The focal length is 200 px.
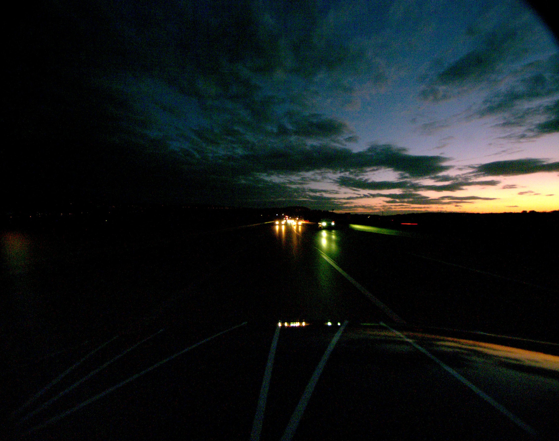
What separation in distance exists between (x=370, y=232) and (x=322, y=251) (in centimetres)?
1417

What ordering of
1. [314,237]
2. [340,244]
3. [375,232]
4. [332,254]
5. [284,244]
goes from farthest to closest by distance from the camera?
[375,232]
[314,237]
[284,244]
[340,244]
[332,254]

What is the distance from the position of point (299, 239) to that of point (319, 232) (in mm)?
6876

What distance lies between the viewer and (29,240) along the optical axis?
23757mm

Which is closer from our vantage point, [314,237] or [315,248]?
[315,248]

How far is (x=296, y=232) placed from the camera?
24014 millimetres

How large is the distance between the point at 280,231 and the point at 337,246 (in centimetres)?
1543

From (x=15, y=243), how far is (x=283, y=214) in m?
52.7

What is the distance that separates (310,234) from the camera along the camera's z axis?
2056cm

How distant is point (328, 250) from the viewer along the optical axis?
10116 millimetres

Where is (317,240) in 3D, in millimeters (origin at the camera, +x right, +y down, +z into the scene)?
(2789, 1369, 14827)

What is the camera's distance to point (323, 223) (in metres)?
33.3

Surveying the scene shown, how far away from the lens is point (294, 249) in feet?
36.6

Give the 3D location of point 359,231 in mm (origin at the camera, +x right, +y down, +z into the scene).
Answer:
(9237, 1046, 23052)

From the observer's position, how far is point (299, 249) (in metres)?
10.8

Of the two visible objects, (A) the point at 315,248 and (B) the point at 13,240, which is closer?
(A) the point at 315,248

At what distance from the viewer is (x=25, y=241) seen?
2279cm

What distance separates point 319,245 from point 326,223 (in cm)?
2184

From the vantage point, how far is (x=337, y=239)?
15544 millimetres

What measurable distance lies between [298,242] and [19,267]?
12238mm

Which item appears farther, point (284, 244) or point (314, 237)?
point (314, 237)

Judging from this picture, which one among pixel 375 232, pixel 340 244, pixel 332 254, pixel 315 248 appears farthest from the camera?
pixel 375 232

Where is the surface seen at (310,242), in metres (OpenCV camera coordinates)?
(2.11, 1.40, 13.64)
